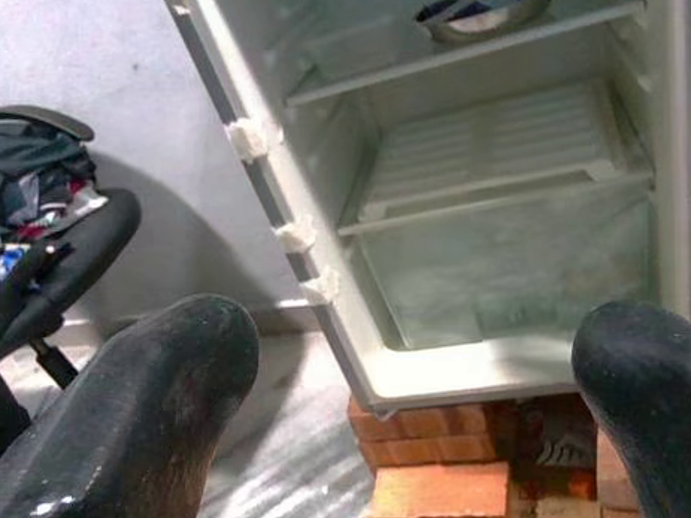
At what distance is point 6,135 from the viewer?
3.732 feet

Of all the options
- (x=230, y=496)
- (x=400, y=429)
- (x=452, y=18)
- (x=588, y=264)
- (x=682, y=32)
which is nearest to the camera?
(x=682, y=32)

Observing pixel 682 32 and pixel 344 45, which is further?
pixel 344 45

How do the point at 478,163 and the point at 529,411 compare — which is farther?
the point at 529,411

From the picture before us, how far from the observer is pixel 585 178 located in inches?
26.50

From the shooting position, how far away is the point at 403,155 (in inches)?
33.84

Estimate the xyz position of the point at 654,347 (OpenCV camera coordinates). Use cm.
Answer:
(4.1, 1.2, 7.8)

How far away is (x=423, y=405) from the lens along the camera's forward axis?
2.734ft

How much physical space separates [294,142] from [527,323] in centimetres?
39.7

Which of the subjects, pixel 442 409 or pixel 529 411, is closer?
pixel 442 409

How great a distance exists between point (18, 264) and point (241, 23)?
0.570 metres

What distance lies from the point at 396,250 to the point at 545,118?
0.862 ft

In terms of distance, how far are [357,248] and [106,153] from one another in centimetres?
73.4

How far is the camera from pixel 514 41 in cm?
61.3

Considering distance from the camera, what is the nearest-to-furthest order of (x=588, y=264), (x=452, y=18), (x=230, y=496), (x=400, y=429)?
1. (x=452, y=18)
2. (x=588, y=264)
3. (x=400, y=429)
4. (x=230, y=496)

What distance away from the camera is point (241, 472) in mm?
1128

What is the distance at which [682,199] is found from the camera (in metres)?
0.537

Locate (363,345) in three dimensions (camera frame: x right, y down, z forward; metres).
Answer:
(0.025, 0.118, 0.822)

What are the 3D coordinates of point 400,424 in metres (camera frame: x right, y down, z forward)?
(0.082, 0.245, 0.882)

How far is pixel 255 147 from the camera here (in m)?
0.643

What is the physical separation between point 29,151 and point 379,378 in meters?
0.757

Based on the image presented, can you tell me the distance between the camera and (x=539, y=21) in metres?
0.615

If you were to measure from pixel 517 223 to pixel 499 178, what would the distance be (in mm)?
61
